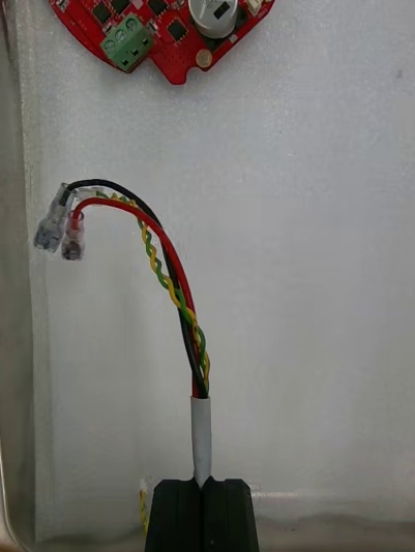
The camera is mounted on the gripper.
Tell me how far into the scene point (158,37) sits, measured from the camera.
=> From where the picture was taken, point (158,37) is about 15.0 cm away.
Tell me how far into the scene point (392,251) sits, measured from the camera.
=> From where the picture was taken, point (392,251) is about 18.0 cm away.
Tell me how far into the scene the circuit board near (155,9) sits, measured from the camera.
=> From where the picture was taken, the circuit board near (155,9) is about 14.7 cm away.
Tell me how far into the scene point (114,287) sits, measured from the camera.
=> From where the picture was taken, point (114,287) is about 17.6 cm away.
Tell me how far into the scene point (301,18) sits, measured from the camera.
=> From where the picture was taken, point (301,18) is about 15.7 cm away.
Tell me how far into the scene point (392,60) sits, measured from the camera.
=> From where the picture was taken, point (392,60) is about 16.2 cm away.
